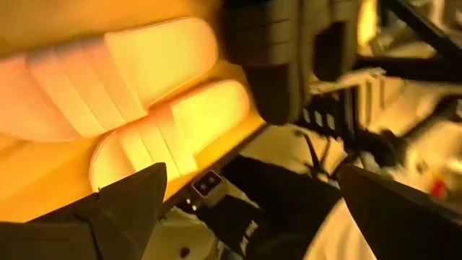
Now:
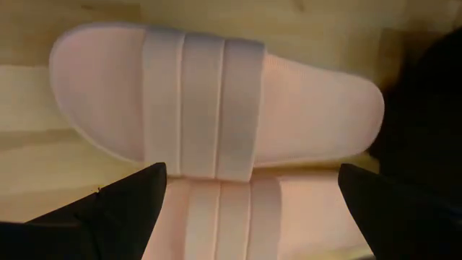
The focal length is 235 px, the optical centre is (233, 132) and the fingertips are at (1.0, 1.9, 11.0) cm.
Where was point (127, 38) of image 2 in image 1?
[13, 69]
